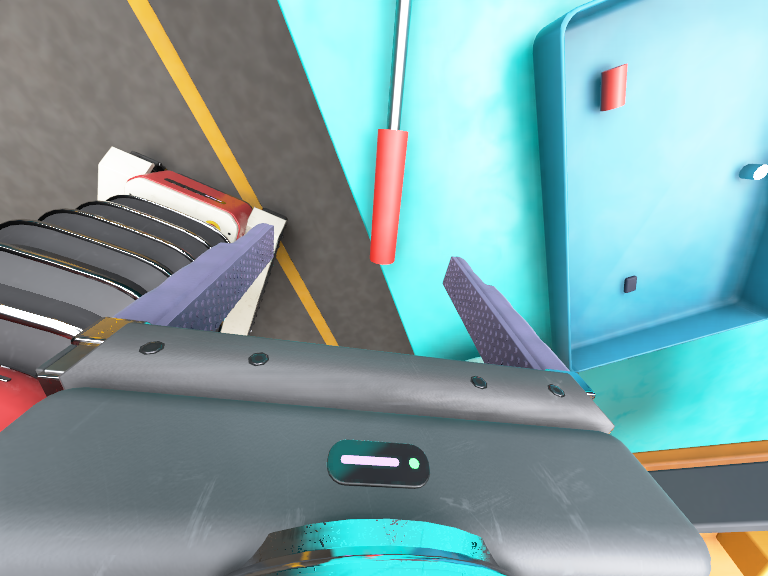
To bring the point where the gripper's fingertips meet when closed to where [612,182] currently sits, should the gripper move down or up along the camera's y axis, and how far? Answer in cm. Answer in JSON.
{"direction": "up", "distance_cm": 6.5}

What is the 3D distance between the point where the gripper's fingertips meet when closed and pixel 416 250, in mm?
68

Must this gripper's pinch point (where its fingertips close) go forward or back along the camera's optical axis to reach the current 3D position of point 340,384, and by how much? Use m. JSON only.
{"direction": "back", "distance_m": 0.139}

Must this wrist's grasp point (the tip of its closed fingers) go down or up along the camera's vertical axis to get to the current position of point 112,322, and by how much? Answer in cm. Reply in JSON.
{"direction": "down", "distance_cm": 3.4}

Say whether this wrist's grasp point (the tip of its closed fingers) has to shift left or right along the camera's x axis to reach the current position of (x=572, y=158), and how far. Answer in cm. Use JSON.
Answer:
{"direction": "right", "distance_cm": 16.6}

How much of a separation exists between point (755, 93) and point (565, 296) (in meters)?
0.197

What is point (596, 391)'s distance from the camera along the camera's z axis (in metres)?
0.363

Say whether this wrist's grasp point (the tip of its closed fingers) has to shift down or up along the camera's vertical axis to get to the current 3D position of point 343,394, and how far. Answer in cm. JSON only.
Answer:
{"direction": "down", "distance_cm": 4.8}

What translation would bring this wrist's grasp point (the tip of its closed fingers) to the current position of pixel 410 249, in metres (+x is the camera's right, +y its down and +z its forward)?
(0.039, -0.012, 0.049)

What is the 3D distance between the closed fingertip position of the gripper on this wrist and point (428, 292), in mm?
97

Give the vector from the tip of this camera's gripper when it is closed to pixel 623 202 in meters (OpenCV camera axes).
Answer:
(0.224, -0.051, 0.037)

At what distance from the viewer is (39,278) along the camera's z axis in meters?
0.448

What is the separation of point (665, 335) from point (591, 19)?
29.9 cm

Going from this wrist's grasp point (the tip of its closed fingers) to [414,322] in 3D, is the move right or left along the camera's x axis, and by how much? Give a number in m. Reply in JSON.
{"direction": "right", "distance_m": 0.047}

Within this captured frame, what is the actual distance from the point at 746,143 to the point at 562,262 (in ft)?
0.562

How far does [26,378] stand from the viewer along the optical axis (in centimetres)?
40.0

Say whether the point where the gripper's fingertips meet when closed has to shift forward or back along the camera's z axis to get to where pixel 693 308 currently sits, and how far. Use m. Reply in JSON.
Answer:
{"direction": "forward", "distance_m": 0.097}

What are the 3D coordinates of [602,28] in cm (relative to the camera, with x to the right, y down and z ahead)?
(14.6, -17.3, 18.6)

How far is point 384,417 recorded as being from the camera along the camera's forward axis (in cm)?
6.1

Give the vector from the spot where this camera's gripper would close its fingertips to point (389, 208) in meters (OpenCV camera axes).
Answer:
(0.019, -0.038, 0.009)
